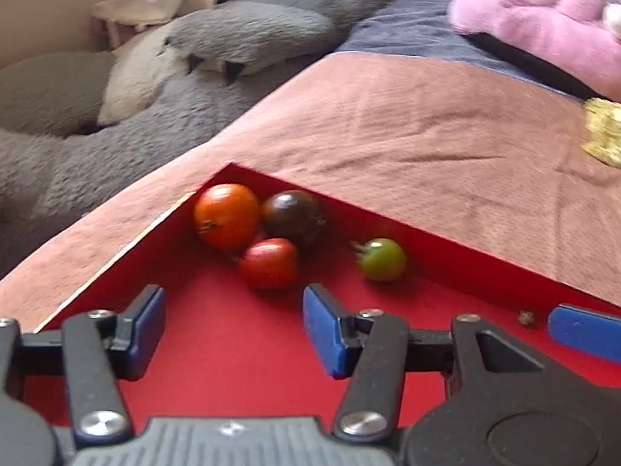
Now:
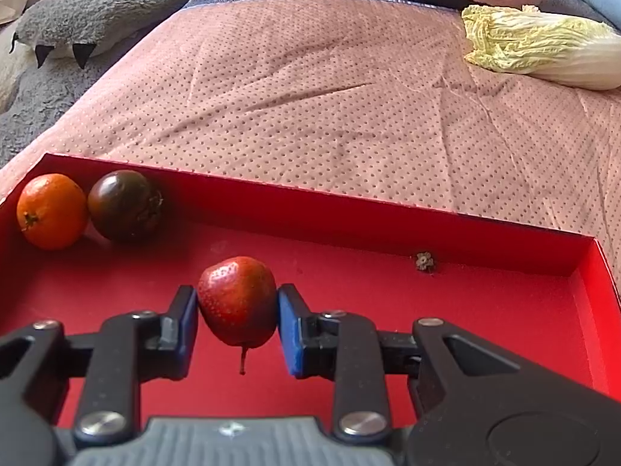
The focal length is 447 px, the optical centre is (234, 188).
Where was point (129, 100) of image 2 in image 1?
[295, 130]
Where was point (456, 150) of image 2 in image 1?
[564, 230]
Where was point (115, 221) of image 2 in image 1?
[282, 233]
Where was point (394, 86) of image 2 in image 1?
[521, 163]
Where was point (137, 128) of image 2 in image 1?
[303, 157]
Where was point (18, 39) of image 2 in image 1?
[169, 44]
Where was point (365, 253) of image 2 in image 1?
[481, 301]
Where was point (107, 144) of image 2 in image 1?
[275, 165]
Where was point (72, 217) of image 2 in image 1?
[250, 222]
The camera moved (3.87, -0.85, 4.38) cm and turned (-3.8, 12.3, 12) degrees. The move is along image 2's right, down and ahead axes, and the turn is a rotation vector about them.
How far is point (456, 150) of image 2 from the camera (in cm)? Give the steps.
In image 1: (564, 230)
Lens distortion: too large to triangulate
Depth by eye ≈ 29.8 cm
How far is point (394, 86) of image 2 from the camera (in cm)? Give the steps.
In image 1: (521, 163)
Lens distortion: too large to triangulate
Depth by eye ≈ 36.0 cm
